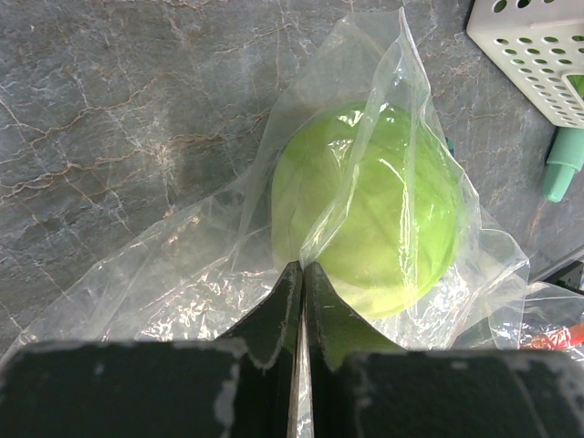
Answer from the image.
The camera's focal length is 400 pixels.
Is point <272, 71> in excess of 41 cm from the lens? (Y/N)
Answer:
N
Point <399, 186> or point <538, 152>: which one is nearer the camera?
Answer:
point <399, 186>
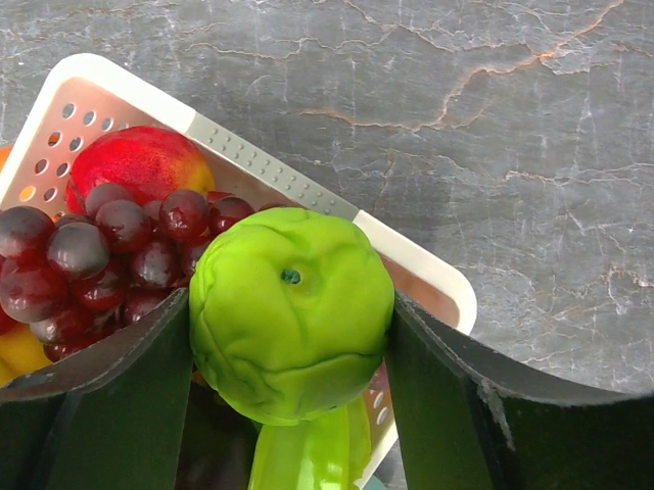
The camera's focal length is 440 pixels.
Is point <272, 410> in excess of 6 cm from the lens? (Y/N)
Answer:
Y
Point <512, 245> or point <56, 267>: which one is nearer the camera?
Answer:
point <56, 267>
